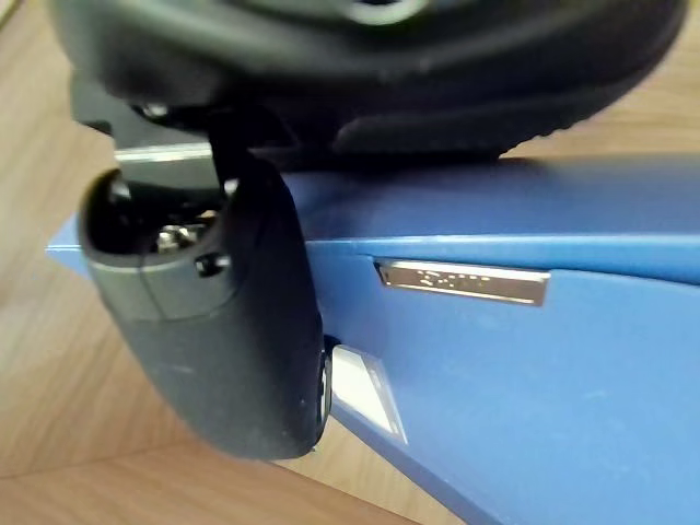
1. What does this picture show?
It shows a close-up of black hardware beside a smooth blue object with a small shiny metal plate, over a light brown wood-look surface.
2. Estimate the true distance between the surface at (x=310, y=184) and the surface at (x=288, y=235). (Unit: centimetres)
3.3 cm
3. Does the surface at (x=220, y=36) appear closer to the camera than the small metal plate at (x=459, y=282) in this picture?
yes
4. Looking at this photo, what's the depth of the surface at (x=459, y=293)? (Unit: centimetres)
6.6 cm
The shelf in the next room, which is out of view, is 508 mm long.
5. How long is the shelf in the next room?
The shelf in the next room is 508 mm long.
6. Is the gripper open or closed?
This view doesn't show clearly whether the gripper is open or closed.
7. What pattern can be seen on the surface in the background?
The background surface has a wood-grain pattern.
